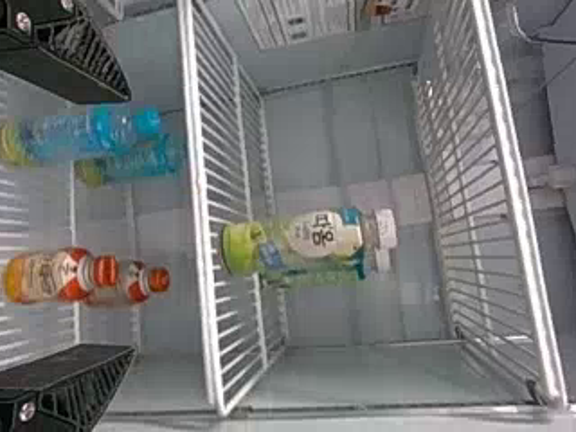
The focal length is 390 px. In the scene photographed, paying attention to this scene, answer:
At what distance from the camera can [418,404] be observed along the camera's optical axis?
0.376 meters

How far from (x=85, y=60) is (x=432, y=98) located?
55.0cm

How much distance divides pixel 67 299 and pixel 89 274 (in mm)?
40

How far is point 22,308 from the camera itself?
1.588ft

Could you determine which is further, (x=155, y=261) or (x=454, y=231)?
(x=155, y=261)

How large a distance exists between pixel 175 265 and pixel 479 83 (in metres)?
0.581

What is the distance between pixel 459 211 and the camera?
0.557 meters

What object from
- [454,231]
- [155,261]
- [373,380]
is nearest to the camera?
[373,380]

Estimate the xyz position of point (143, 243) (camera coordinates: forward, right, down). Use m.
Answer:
(0.756, -0.285, 0.055)

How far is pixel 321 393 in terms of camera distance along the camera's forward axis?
43.7cm

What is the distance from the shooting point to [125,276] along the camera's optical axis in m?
0.541

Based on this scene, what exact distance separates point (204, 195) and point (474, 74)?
11.50 inches

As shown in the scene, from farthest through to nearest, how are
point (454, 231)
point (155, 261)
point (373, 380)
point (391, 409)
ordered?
1. point (155, 261)
2. point (454, 231)
3. point (373, 380)
4. point (391, 409)

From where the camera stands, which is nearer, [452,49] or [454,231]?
[452,49]

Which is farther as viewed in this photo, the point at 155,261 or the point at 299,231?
the point at 155,261

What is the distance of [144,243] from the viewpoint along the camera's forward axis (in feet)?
2.476

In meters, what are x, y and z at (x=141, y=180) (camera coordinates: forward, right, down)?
(0.766, -0.292, -0.070)

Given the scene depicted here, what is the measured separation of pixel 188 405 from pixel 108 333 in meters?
0.301

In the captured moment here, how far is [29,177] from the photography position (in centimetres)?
52.4

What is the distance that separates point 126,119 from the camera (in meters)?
0.458

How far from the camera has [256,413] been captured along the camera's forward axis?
1.307 feet

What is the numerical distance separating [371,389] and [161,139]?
0.445m

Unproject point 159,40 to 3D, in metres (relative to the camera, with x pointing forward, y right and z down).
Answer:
(0.522, -0.175, -0.239)
